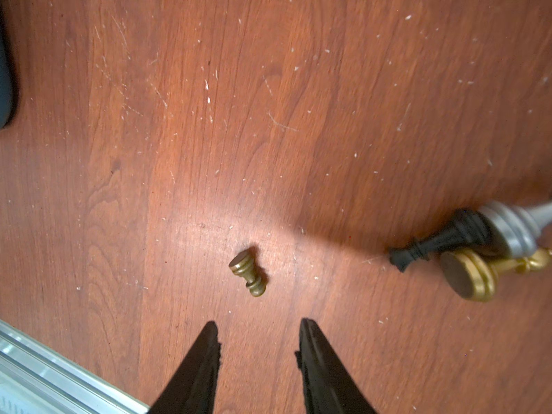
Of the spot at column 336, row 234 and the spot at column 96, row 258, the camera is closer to the spot at column 336, row 234.
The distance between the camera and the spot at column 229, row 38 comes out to 13.2cm.
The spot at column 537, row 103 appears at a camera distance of 11.0cm.
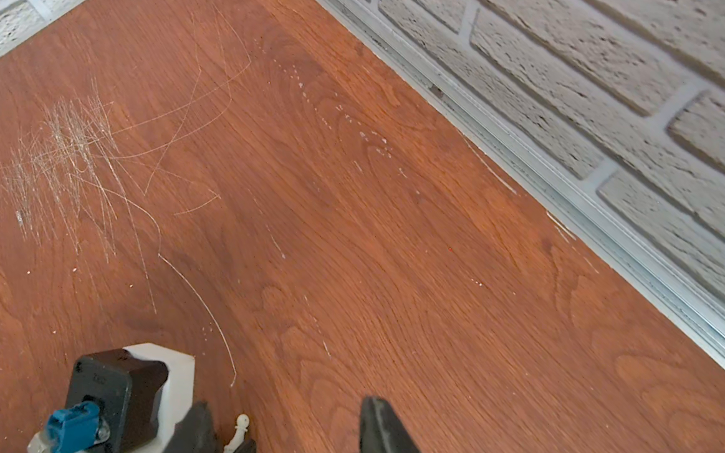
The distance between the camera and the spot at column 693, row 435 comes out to 29.9cm.
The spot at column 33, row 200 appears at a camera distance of 33.7cm.
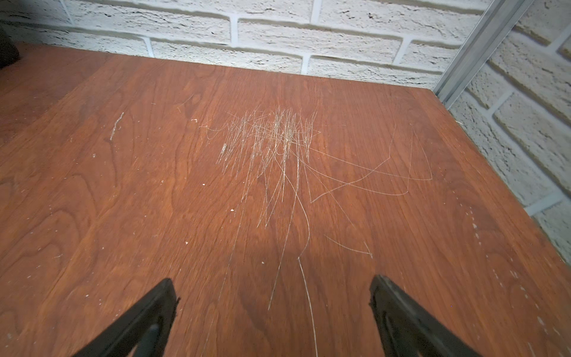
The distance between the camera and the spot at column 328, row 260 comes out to 16.6cm.
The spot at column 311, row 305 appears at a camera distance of 14.7cm.
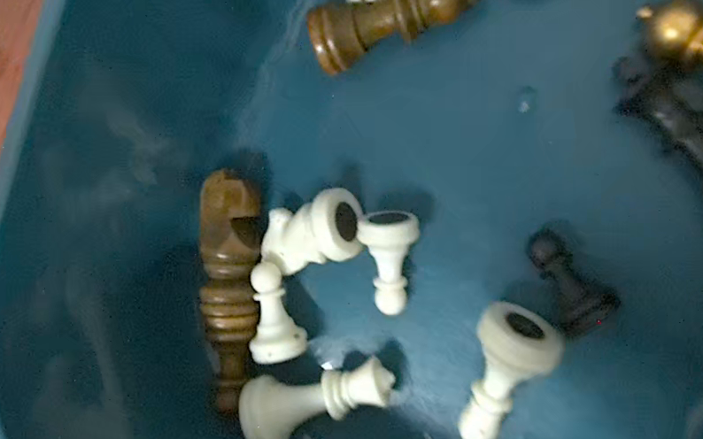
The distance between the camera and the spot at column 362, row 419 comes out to 16.0cm.
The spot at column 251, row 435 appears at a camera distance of 16.2cm.
